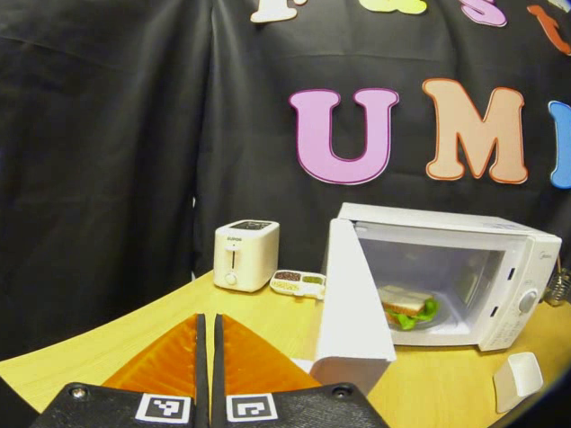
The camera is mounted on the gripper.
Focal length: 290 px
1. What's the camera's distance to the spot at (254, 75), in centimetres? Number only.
82.2
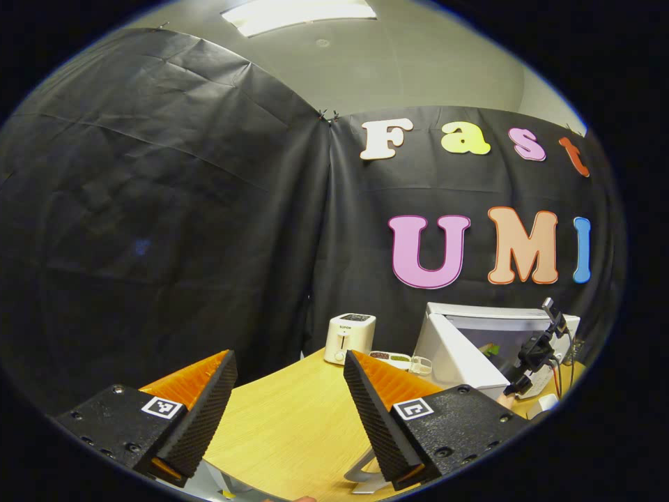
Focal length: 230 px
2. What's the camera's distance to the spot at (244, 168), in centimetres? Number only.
59.9
